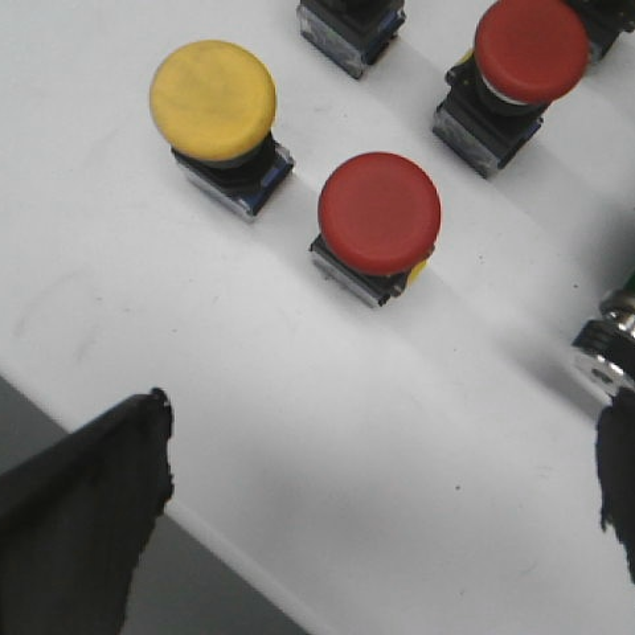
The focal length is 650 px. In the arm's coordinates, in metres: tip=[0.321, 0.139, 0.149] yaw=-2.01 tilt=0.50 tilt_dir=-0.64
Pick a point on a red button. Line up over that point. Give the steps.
Red button: at (380, 201)
Where the gripper would land: (338, 420)
Offset right in the image ~ 0.006 m
Offset up in the image ~ 0.071 m
Image right, in the arm's axes = (cos(yaw), sin(yaw)) = (cos(-2.01), sin(-2.01)) = (-0.425, -0.905)
Image up, in the arm's axes = (-sin(yaw), cos(yaw)) = (0.905, -0.425)
Move = offset right * image right + offset up * image up = 0.006 * (-0.425, -0.905) + 0.071 * (0.905, -0.425) = (0.062, -0.036) m
Target = tip + move = (0.321, 0.139) + (0.062, -0.036) = (0.383, 0.103) m
Length of the move = sqrt(0.062**2 + (-0.036)**2) = 0.072 m
Already lined up (within 0.02 m)? 0.072 >= 0.02, so no
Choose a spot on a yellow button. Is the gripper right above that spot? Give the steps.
Yellow button: at (212, 91)
Where the gripper would land: (338, 420)
Offset right in the image ~ -0.047 m
Offset up in the image ~ 0.103 m
Image right, in the arm's axes = (cos(yaw), sin(yaw)) = (cos(-2.01), sin(-2.01)) = (-0.425, -0.905)
Image up, in the arm's axes = (-sin(yaw), cos(yaw)) = (0.905, -0.425)
Move = offset right * image right + offset up * image up = -0.047 * (-0.425, -0.905) + 0.103 * (0.905, -0.425) = (0.113, -0.001) m
Target = tip + move = (0.321, 0.139) + (0.113, -0.001) = (0.434, 0.138) m
Length of the move = sqrt(0.113**2 + (-0.001)**2) = 0.113 m
Lined up (within 0.02 m)? 0.113 >= 0.02, so no
